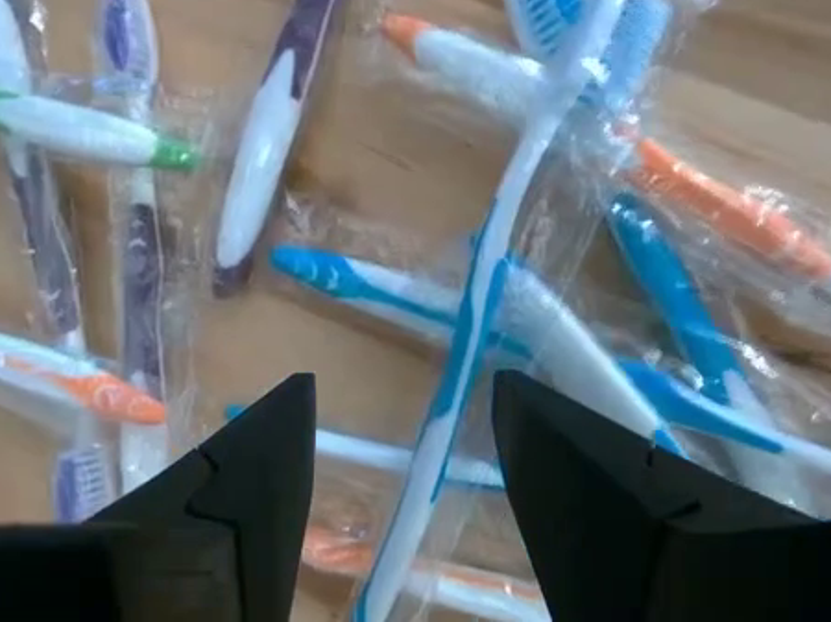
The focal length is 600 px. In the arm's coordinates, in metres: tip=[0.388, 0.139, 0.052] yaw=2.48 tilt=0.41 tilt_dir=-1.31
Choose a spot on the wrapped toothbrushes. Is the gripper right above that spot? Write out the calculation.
Wrapped toothbrushes: pixel (495, 309)
Going straight down, the gripper lands at: (449, 354)
Gap right in the image ≈ 0.010 m
Gap up in the image ≈ 0.010 m
Image right, in the arm's axes = (cos(yaw), sin(yaw)) = (cos(2.48), sin(2.48)) = (-0.789, 0.614)
Image up, in the arm's axes = (-sin(yaw), cos(yaw)) = (-0.614, -0.789)
Move = gap right * image right + gap up * image up = 0.010 * (-0.789, 0.614) + 0.010 * (-0.614, -0.789) = (-0.014, -0.002) m
Goal = tip + move = (0.388, 0.139) + (-0.014, -0.002) = (0.374, 0.137) m
Length of the move = sqrt((-0.014)^2 + (-0.002)^2) = 0.014 m
Lined up (within 0.02 m)? 0.014 < 0.02, so yes
